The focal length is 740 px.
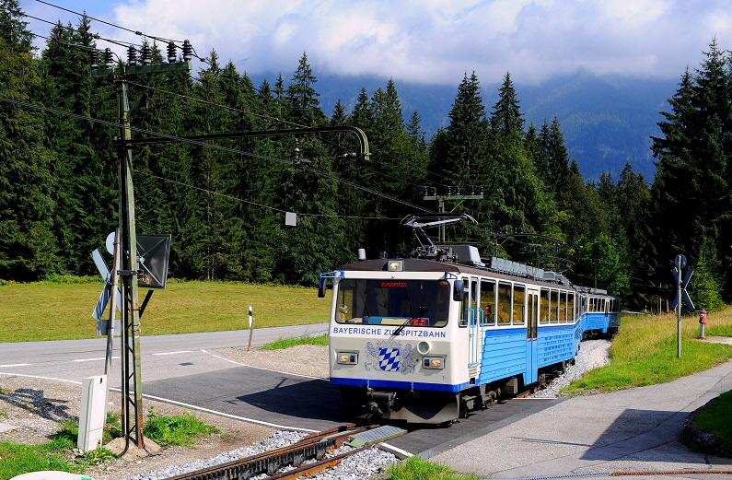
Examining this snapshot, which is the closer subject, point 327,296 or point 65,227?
point 65,227

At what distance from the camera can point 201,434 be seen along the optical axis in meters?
12.2

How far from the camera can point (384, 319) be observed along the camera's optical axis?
1320 centimetres

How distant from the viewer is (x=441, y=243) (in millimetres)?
19984

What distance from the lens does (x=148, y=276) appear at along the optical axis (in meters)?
11.5

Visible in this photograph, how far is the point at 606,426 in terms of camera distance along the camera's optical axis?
12.8m

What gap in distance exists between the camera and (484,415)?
48.5ft

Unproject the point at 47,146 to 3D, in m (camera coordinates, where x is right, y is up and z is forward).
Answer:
(-25.65, 7.49, 59.19)

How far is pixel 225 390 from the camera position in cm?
1658

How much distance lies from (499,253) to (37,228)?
112 feet

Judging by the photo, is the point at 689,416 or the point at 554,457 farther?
the point at 689,416

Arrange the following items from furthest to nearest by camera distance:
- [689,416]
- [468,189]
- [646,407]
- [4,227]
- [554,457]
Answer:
1. [468,189]
2. [4,227]
3. [646,407]
4. [689,416]
5. [554,457]

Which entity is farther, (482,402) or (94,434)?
(482,402)

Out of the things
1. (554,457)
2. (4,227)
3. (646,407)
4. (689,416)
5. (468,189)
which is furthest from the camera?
(468,189)

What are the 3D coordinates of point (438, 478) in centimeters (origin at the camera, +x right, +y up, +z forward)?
(84, -276, 850)

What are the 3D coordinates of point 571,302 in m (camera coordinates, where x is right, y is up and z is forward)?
(6.39, -1.95, 22.89)

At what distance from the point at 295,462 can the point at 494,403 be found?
7.52 meters

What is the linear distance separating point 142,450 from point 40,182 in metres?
48.5

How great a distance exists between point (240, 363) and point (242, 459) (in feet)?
38.3

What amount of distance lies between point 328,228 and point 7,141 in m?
30.8

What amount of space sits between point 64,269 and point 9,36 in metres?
19.4

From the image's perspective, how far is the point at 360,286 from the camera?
1352 centimetres

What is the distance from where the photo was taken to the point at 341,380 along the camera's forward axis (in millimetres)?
13352
